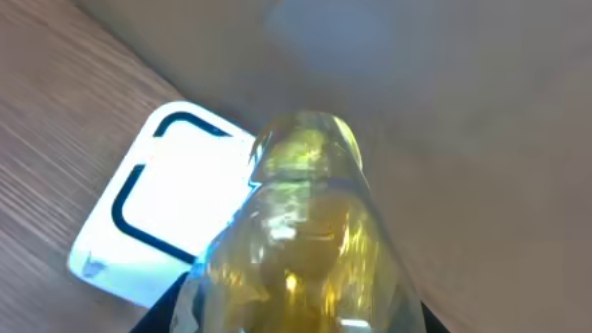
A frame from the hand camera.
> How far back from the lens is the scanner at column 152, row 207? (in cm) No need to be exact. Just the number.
27
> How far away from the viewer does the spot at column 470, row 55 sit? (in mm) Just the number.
247
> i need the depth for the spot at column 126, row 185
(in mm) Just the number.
271
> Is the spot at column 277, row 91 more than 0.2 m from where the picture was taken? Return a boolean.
True
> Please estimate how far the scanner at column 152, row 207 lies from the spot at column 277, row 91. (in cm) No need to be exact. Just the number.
14
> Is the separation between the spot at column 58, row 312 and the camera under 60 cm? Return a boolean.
True
